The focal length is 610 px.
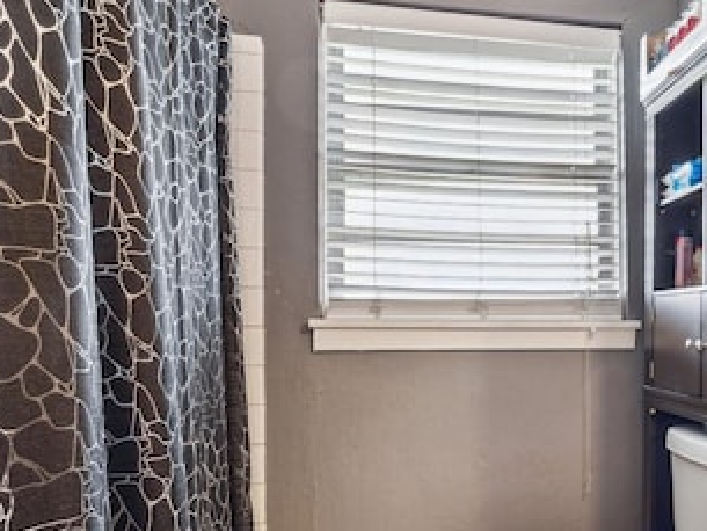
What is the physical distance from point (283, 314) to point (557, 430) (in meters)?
0.85

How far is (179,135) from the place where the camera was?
128cm

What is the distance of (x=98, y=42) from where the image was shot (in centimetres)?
101

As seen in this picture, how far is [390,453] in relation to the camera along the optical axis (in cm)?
168

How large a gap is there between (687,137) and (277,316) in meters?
1.20

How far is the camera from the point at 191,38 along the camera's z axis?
1.47 metres

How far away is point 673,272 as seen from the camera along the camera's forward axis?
146cm

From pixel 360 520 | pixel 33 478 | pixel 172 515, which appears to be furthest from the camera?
pixel 360 520

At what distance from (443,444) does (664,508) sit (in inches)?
24.8

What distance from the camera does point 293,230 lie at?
1778 millimetres

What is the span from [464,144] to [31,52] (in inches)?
46.7

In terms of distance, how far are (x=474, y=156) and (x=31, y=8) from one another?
1.18m

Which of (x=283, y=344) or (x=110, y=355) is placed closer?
(x=110, y=355)

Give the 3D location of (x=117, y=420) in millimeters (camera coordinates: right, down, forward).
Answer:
(-328, 232, 951)

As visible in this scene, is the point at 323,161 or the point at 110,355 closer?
the point at 110,355

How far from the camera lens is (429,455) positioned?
5.46ft

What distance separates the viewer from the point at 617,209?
1.74 metres

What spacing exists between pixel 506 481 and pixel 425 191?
0.87m

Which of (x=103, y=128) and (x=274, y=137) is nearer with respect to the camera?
(x=103, y=128)

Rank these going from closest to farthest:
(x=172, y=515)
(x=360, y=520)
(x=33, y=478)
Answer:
(x=33, y=478) < (x=172, y=515) < (x=360, y=520)

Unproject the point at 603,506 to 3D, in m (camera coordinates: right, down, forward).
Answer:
(0.73, 0.71, 1.61)

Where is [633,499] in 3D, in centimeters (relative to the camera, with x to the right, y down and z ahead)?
(83, 70, 161)

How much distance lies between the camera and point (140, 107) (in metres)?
1.02
